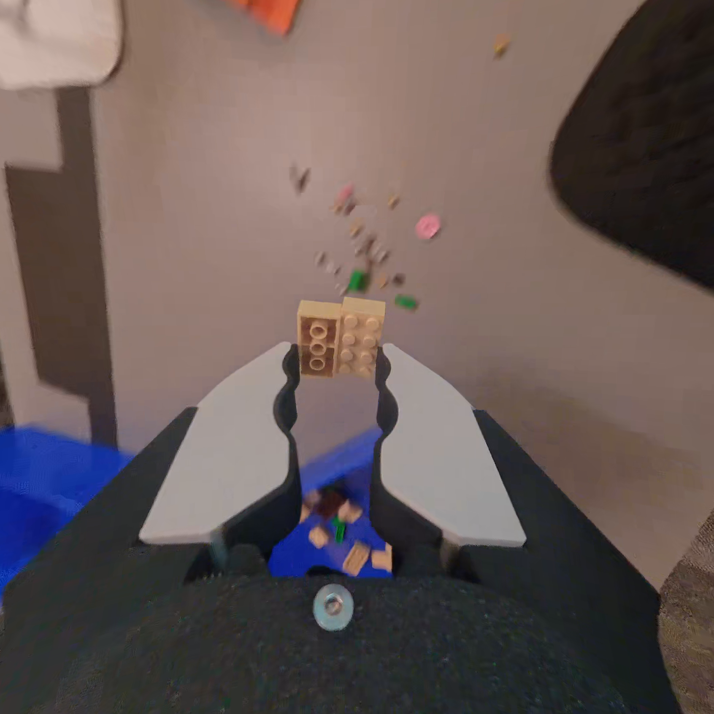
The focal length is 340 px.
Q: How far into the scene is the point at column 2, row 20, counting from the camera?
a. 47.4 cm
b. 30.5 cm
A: b. 30.5 cm
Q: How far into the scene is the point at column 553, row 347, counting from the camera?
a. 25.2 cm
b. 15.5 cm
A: a. 25.2 cm
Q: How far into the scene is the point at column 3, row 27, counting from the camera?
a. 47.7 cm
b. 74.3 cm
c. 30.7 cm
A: c. 30.7 cm
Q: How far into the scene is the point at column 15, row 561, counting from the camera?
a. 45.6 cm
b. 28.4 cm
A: a. 45.6 cm
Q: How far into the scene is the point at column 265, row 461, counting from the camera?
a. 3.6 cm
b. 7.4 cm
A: b. 7.4 cm
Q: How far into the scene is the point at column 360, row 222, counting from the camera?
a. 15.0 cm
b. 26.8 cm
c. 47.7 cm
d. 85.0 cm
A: b. 26.8 cm
